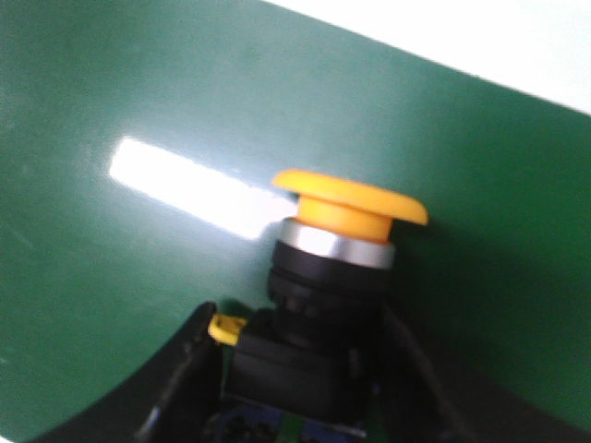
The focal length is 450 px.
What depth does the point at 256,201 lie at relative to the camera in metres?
0.13

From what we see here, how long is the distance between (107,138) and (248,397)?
8.9 cm

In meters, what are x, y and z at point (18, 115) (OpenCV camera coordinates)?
(-0.085, -0.029, 0.142)

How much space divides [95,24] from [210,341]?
106mm

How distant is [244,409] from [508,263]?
0.08m

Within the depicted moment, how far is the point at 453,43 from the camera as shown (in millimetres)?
138

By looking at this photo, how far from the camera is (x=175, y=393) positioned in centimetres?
7.6

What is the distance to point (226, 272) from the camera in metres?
0.13

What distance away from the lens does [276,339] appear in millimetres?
98

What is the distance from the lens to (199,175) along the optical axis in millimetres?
136

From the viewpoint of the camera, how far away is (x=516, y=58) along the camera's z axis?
13.7 cm

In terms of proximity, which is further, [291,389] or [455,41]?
[455,41]

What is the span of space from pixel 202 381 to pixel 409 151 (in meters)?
0.09

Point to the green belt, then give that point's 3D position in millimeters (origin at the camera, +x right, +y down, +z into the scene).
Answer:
(138, 111), at (-47, -30, 139)

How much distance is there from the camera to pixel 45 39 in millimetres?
143

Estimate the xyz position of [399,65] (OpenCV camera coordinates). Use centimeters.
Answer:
(3.1, -4.2, 13.2)

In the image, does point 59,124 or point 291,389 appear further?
point 59,124

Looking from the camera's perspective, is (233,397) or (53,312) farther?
(53,312)
